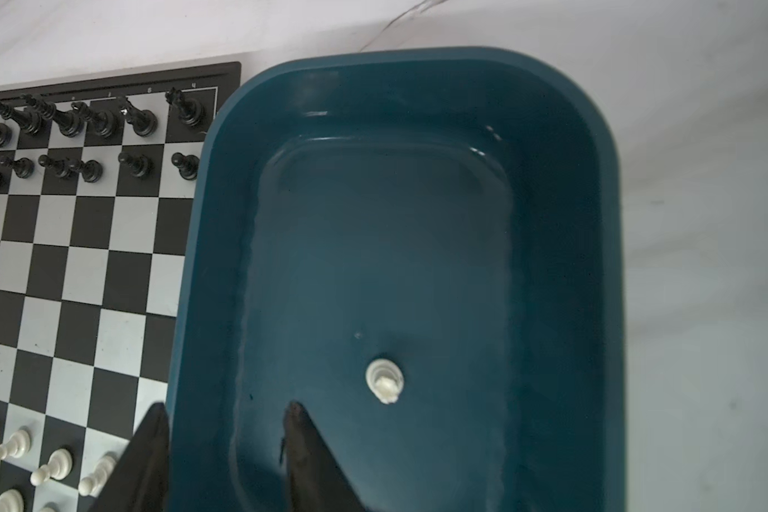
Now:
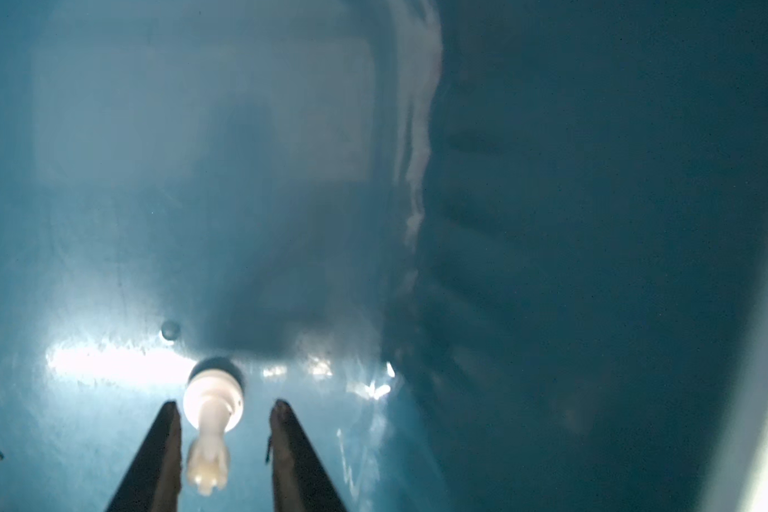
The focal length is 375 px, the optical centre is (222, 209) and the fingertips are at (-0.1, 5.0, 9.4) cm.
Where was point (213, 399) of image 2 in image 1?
[384, 369]
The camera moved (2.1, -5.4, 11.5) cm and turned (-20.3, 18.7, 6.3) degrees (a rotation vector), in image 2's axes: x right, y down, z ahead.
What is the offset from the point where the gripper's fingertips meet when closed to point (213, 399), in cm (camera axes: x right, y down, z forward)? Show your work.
Same point in image 1: (384, 369)
Lens distortion: small
Without the rotation = (384, 369) rotated by (20.3, -18.7, -6.3) degrees = (253, 211)
Disparity in y = 211 - 399 = -188 px
Pixels from centre = 211 - 209 = 2 px
Depth = (focal length × move down - pixels from centre × move ahead) / disparity = (375 × (-5.4) - 2 × 11.5) / (-188) = (-2025 - 23) / (-188) = -2048 / (-188) = 10.9 cm
Right of the camera ≈ -0.3 cm
Down from the camera ≈ 5.2 cm
Offset = (right, down, depth) - fingertips = (-0.3, 5.2, 10.9) - (-0.1, 5.0, 9.4) = (-0.2, 0.2, 1.5) cm
Between the fingers? maybe
